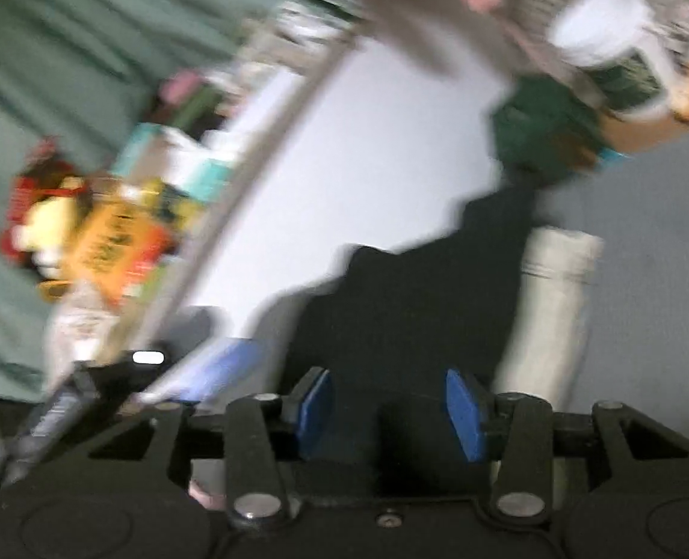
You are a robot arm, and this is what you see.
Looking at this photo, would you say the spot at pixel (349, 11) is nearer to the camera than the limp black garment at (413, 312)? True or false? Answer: False
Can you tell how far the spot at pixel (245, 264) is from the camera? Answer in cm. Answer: 72.7 cm
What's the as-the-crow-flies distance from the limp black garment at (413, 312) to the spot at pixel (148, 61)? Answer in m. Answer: 1.313 m
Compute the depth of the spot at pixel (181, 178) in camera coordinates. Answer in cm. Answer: 71.8 cm
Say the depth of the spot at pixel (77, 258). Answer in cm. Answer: 86.6 cm
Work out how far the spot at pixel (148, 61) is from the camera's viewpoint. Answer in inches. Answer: 45.8 in
